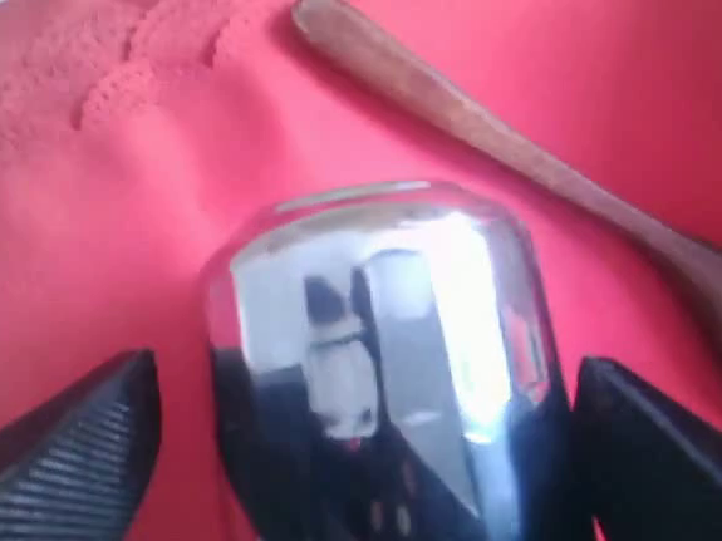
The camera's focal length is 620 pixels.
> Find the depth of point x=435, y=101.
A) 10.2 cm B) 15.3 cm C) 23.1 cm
B)
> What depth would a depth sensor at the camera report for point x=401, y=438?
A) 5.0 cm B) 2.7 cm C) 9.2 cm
C)
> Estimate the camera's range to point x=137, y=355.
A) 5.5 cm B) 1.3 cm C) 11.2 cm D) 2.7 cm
C)
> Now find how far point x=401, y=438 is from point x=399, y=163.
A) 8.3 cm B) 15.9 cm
A)
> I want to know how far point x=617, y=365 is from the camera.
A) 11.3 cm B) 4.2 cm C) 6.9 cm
A)
